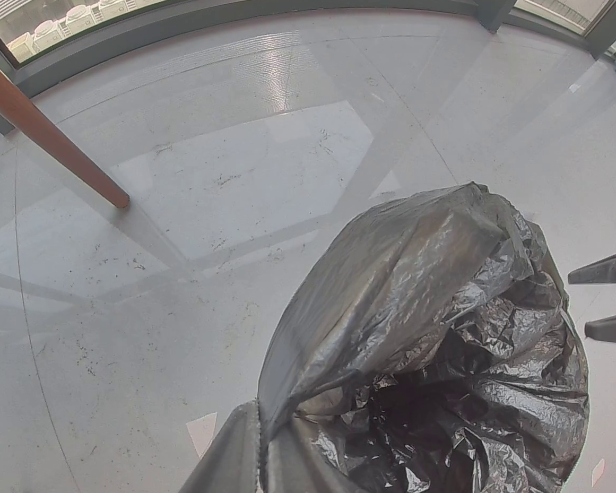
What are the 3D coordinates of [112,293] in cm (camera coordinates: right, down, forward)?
(-28.4, 6.7, 33.6)

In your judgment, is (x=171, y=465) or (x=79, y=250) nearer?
(x=171, y=465)

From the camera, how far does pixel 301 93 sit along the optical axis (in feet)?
1.646

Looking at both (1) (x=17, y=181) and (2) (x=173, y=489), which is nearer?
(2) (x=173, y=489)

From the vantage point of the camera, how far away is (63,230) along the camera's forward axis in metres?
0.343

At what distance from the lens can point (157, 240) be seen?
372 mm

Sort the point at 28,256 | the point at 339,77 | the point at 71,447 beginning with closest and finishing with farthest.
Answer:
the point at 71,447 < the point at 28,256 < the point at 339,77

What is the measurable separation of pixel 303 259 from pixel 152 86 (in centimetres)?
45.5

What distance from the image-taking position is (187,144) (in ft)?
1.400

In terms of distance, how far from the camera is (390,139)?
0.505 meters

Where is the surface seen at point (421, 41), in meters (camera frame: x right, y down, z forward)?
(0.327, -0.551, 0.644)

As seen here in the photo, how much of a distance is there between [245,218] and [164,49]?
462 mm

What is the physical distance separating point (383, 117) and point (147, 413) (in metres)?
0.649

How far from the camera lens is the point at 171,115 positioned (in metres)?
0.439

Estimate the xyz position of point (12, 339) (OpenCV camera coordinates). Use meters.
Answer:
(-0.475, 0.149, 0.272)

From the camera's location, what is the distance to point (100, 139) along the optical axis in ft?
1.313

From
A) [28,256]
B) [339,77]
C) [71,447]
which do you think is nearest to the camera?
[71,447]

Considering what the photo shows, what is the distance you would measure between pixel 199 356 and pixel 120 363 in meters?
0.120

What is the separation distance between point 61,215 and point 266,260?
362 millimetres

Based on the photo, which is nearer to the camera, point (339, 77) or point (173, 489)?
point (173, 489)

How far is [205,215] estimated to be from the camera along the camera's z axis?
0.397 meters

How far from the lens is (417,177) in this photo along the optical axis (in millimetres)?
490

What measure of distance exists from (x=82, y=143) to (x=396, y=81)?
658 millimetres
